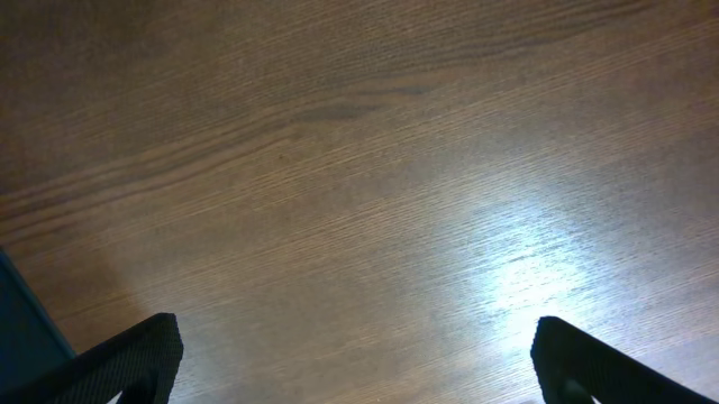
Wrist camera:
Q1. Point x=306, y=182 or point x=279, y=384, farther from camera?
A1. point x=279, y=384

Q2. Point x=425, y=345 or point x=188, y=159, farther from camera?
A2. point x=425, y=345

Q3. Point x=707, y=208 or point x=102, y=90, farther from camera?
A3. point x=707, y=208

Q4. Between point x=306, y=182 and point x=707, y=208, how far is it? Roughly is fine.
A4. 33 cm

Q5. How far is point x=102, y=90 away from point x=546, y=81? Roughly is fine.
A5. 32 cm

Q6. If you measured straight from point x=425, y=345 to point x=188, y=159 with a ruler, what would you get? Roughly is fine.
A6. 25 cm

